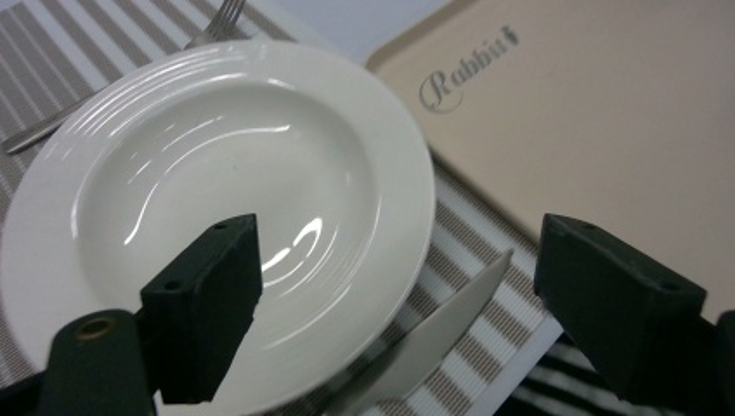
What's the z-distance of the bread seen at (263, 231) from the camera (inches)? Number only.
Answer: Not in frame.
Distance of the knife seen at (425, 340) relative to point (699, 52) (inches)? Number only.
Answer: 11
